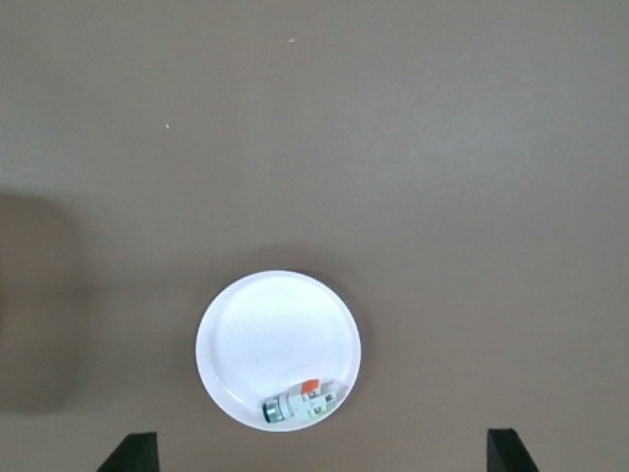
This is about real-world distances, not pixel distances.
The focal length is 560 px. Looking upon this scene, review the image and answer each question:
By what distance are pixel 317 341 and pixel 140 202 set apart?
25.4 centimetres

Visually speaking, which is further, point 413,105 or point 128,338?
point 128,338

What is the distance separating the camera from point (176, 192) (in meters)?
0.639

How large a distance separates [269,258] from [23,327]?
0.974ft

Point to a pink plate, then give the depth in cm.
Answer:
(249, 338), 64.3 cm

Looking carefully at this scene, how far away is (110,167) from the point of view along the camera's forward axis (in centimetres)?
64.3

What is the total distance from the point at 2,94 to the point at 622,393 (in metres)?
0.782

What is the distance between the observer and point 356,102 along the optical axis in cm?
61.5

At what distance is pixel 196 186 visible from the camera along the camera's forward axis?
0.637 meters

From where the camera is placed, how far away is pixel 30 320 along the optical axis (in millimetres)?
665

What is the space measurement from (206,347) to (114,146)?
0.814 feet

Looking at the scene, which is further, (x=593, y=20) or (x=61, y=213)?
(x=61, y=213)

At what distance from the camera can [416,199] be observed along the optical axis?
2.027ft

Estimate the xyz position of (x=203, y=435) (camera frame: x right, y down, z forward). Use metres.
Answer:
(-0.128, 0.233, 0.660)

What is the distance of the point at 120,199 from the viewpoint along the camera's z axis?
2.116ft

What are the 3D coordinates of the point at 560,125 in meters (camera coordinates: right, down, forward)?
(0.273, -0.122, 0.598)

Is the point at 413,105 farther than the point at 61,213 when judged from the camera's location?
No

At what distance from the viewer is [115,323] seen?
0.657 m
